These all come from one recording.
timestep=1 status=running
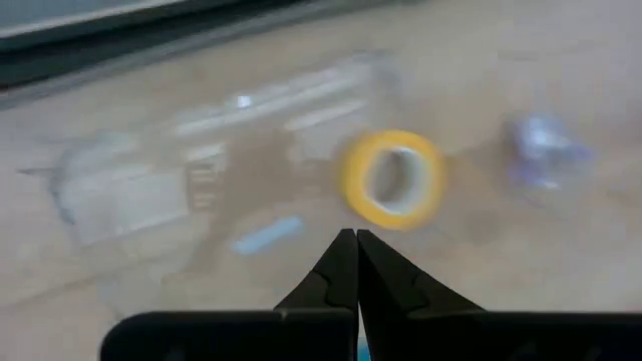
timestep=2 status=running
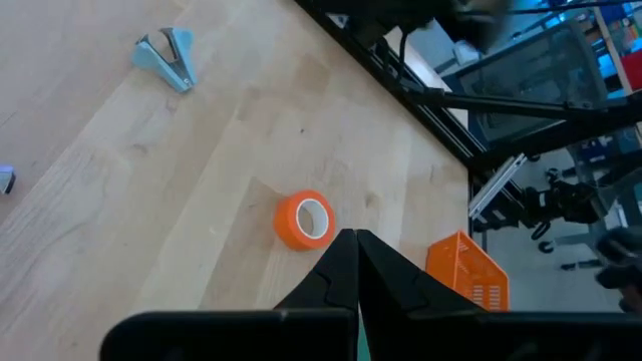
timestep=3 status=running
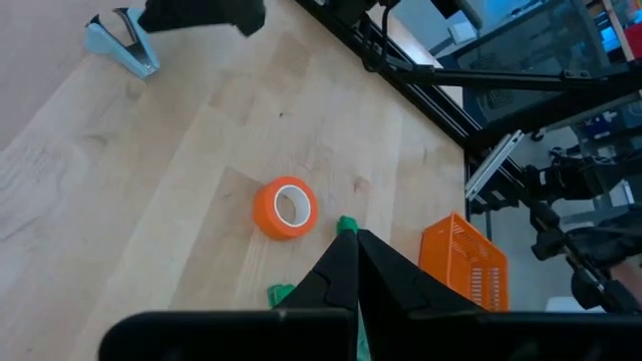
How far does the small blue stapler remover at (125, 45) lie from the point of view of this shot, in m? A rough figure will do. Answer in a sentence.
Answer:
Looking through the camera, the small blue stapler remover at (125, 45) is about 0.29 m away.
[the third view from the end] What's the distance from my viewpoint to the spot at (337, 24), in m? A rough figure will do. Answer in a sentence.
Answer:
The image puts the spot at (337, 24) at a depth of 0.20 m.
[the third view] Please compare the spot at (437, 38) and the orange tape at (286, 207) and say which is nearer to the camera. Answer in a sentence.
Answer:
Depth-wise, of the spot at (437, 38) and the orange tape at (286, 207), the nearer is the orange tape at (286, 207).
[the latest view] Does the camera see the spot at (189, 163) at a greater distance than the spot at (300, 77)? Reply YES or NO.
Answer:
NO
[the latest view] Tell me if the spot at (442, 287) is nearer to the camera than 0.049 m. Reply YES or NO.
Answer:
NO
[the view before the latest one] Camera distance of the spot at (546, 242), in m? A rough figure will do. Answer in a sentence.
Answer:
The camera sees the spot at (546, 242) at a depth of 3.20 m.
